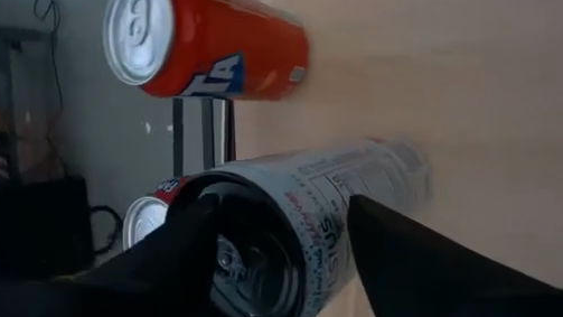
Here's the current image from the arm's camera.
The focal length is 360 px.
does the spot at (39, 21) sit closer to the lens than the red can @ (213, 52) does
Answer yes or no.
No.
What is the depth value of the white can @ (341, 185)? No need to be exact. Say it as you would aloud.
Fourteen centimetres.
Which one is less deep in the scene, the spot at (119, 269) or the spot at (104, 202)?
The spot at (119, 269).
What's the camera depth reading for the spot at (44, 198)? No need to be exact. Say it as you would aloud.
One hundred ninety-five centimetres.
Looking at this photo, what's the depth of the spot at (17, 113)? No need to be exact. Say it as you would aloud.
Two hundred forty-three centimetres.
